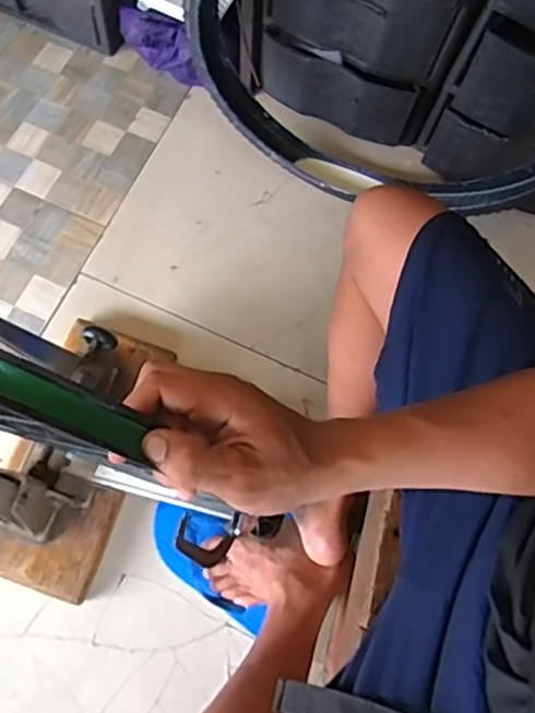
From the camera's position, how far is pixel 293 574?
35.72 inches

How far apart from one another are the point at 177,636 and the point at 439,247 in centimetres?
69.3

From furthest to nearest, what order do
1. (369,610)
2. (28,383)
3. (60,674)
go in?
(60,674)
(369,610)
(28,383)

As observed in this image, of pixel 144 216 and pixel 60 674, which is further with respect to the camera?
pixel 144 216

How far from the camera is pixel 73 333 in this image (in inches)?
42.22

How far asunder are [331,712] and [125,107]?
3.540 feet

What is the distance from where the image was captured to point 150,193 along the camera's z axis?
120.5cm

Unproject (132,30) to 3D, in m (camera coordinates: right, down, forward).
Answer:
(-0.264, -0.635, 1.145)

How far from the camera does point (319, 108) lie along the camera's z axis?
46.93 inches

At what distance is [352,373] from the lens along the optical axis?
2.684 feet

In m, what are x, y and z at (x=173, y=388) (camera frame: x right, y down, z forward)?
(-0.055, 0.013, 0.387)

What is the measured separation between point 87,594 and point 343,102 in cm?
90.5

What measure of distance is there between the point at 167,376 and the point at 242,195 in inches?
34.18

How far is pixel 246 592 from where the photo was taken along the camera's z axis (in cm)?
102.7

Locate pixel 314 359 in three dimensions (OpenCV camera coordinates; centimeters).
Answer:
(8.0, -0.8, 113.8)

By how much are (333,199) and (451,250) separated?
547mm

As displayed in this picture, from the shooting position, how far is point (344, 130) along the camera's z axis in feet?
4.010

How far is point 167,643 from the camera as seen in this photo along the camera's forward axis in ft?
3.421

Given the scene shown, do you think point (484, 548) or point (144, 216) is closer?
point (484, 548)

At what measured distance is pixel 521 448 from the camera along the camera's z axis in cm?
42.7

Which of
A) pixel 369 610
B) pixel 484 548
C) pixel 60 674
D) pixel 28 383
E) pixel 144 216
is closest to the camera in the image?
pixel 28 383

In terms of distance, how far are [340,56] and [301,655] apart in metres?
0.873

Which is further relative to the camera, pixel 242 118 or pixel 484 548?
pixel 242 118
